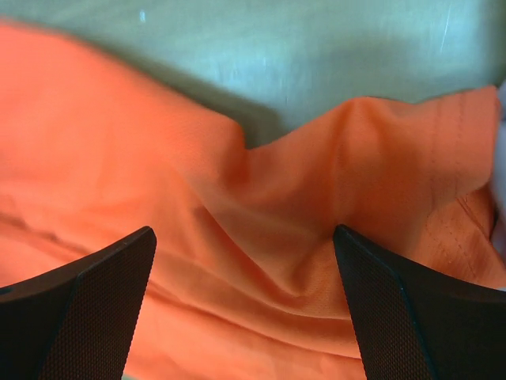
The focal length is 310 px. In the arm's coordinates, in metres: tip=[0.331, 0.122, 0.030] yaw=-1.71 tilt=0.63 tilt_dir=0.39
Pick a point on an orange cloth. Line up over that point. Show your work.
Orange cloth: at (107, 154)
Going straight down, the gripper lands at: (242, 232)
Offset right in the picture ≈ -0.085 m
Offset up in the picture ≈ 0.030 m
Picture right, in the arm's axes = (cos(yaw), sin(yaw)) = (cos(-1.71), sin(-1.71)) = (-0.139, -0.990)
Picture up, in the arm's axes = (-sin(yaw), cos(yaw)) = (0.990, -0.139)
Move = offset right × picture right + offset up × picture up = -0.085 × (-0.139, -0.990) + 0.030 × (0.990, -0.139) = (0.042, 0.080) m
New position = tip + move = (0.331, 0.122) + (0.042, 0.080) = (0.373, 0.202) m
Length of the move = √(0.042² + 0.080²) = 0.090 m
Lined up already (within 0.02 m)? 0.090 ≥ 0.02, so no
